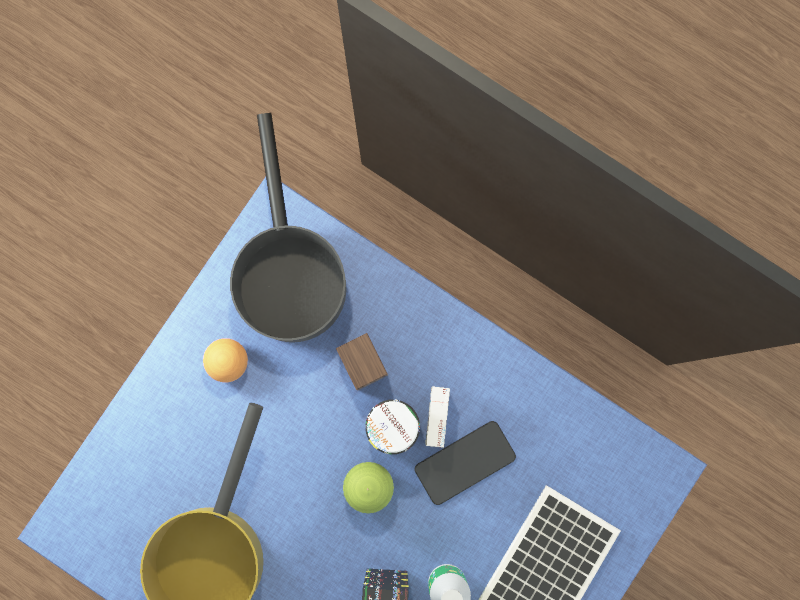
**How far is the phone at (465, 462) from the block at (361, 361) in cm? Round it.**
23 centimeters

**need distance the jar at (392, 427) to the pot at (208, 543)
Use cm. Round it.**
34 centimeters

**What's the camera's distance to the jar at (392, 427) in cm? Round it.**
182 centimeters

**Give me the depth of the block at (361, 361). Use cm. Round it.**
186 centimeters

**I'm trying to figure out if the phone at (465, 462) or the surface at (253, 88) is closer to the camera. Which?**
The phone at (465, 462)

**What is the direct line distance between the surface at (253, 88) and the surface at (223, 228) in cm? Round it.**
33 centimeters

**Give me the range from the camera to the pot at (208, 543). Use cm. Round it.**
190 centimeters

